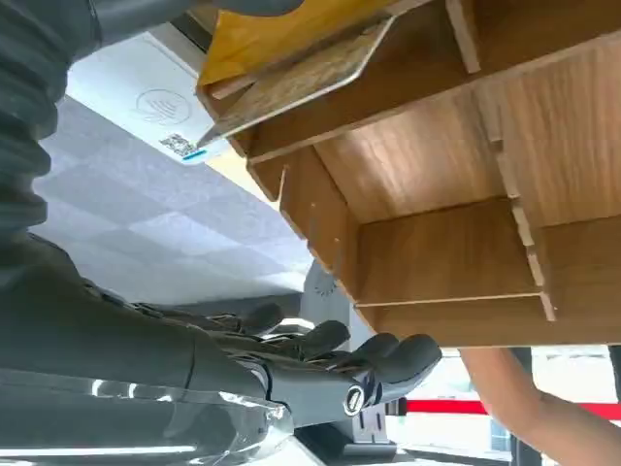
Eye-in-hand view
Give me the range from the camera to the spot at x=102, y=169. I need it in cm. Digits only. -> 201.7
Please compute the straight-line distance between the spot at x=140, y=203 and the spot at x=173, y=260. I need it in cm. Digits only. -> 95.3
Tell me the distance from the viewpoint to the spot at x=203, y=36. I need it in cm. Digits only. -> 21.8
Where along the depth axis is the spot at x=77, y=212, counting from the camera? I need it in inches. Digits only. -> 99.1
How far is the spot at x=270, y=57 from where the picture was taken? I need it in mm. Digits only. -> 150
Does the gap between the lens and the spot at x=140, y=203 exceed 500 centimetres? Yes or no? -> no
